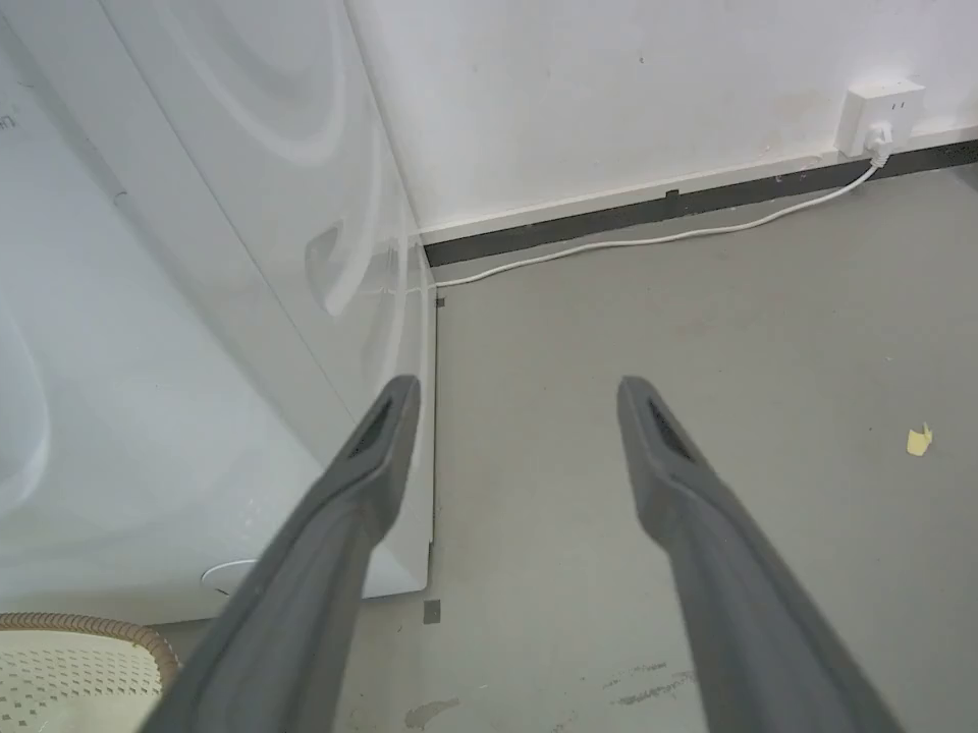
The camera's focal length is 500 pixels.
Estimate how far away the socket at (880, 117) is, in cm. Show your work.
Physical span ≈ 10.7 cm
Opposite edges: (839, 122), (919, 114)
Apparent span = √((919 - 839)² + (122 - 114)²) = 80 px
Depth = focal length · physical span / apparent span = 500 · 10.7 / 80 = 66.9 cm
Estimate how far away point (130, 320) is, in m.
0.205
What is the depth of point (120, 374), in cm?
22.7
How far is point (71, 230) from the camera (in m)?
0.175
